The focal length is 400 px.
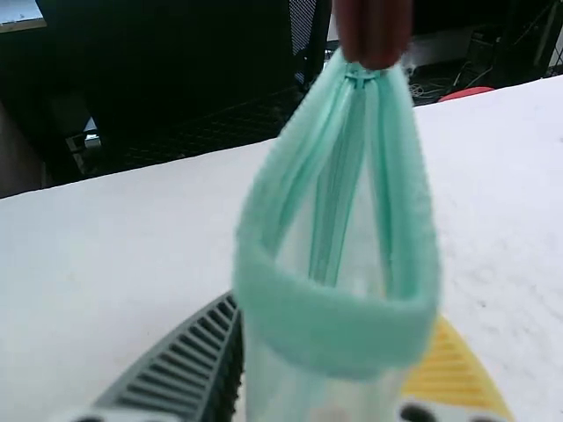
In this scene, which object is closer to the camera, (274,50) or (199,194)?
(199,194)

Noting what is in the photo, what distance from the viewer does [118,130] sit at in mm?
822

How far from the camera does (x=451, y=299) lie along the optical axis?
305 mm

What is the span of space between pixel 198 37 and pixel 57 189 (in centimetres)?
41.8

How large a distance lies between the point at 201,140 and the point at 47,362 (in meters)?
0.64

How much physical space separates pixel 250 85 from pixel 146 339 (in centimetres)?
65.4

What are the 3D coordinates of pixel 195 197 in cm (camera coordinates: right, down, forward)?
(-9.4, -1.3, 42.7)

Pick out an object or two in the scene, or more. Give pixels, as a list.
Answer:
- mint-green pouch [339, 291]
- zip [356, 78]

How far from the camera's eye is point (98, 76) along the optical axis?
2.424 ft

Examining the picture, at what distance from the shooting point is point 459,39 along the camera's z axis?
2114mm

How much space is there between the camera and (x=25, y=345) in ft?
1.00

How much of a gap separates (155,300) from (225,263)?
0.211 feet

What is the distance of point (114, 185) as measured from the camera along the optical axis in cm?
46.3

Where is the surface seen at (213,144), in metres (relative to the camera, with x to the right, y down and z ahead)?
(-0.153, -0.141, 0.868)

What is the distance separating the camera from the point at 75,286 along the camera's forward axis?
34.8 cm

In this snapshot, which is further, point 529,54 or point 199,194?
point 529,54

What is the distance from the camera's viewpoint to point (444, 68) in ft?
7.31

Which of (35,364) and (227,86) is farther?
(227,86)
